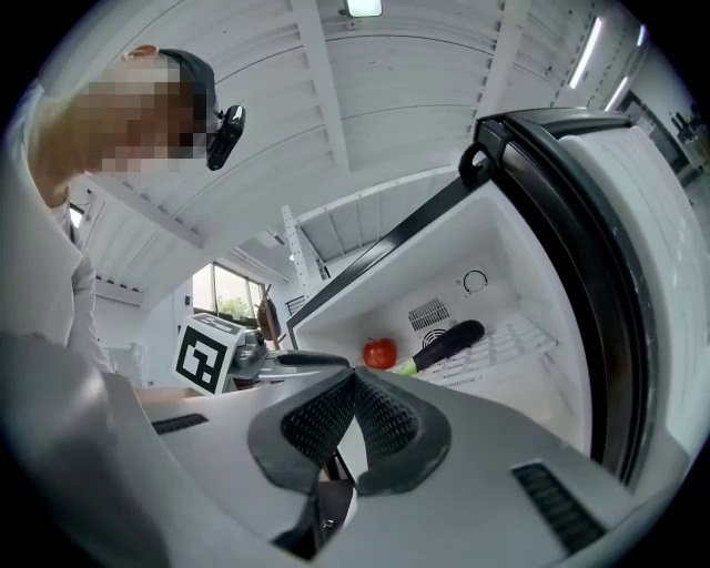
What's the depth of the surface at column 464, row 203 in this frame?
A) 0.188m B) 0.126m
B)
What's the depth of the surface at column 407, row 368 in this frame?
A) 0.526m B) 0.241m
B)
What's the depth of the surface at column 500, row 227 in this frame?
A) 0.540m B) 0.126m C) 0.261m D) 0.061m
B)
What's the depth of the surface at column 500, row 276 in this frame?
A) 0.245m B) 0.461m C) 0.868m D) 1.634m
A)
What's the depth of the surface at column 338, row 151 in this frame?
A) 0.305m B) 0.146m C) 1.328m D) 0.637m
C)
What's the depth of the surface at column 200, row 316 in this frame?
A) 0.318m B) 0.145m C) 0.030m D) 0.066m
B)
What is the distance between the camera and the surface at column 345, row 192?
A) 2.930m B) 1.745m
B)
